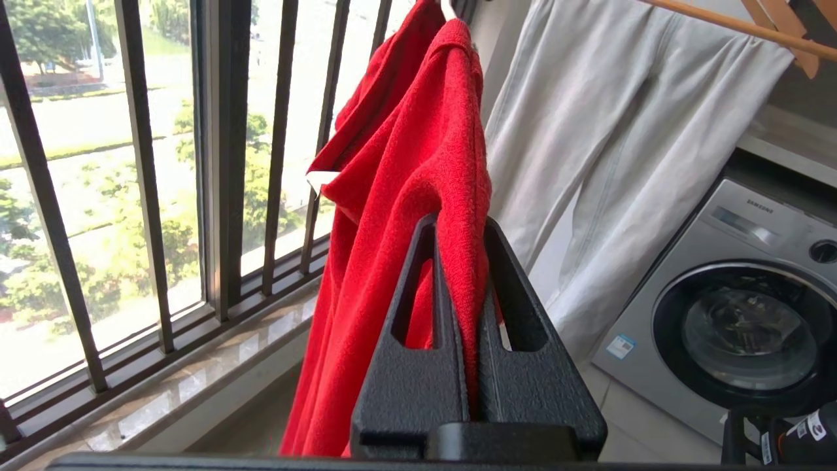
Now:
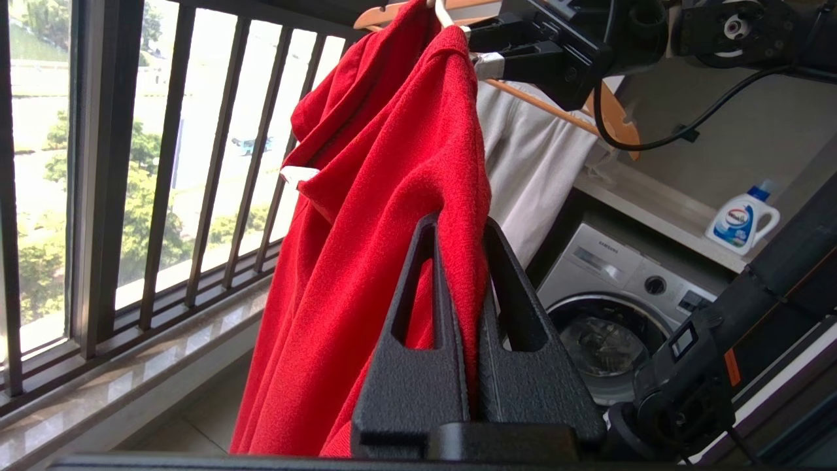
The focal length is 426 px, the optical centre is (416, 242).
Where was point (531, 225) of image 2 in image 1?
[687, 181]
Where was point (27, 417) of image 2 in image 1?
[179, 371]
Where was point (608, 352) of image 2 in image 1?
[747, 327]
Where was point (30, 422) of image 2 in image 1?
[181, 375]
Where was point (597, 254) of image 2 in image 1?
[745, 215]
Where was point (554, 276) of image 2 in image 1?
[685, 242]
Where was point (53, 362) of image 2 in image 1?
[195, 323]
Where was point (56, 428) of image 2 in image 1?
[201, 382]
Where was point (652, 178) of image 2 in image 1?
[815, 121]
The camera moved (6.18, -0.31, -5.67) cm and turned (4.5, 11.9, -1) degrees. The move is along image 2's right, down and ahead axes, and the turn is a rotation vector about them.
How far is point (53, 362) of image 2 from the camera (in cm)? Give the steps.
In image 1: (195, 323)
Lens distortion: small
With the camera's turn undone = (195, 323) rotated by (-4.5, -11.9, 1) degrees = (59, 368)
Shift in x = 59 - 53 = 6 px, too small to triangulate
Estimated depth ≈ 90.4 cm
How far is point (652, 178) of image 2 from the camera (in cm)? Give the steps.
In image 1: (815, 121)
Lens distortion: too large to triangulate
Estimated depth ≈ 185.9 cm
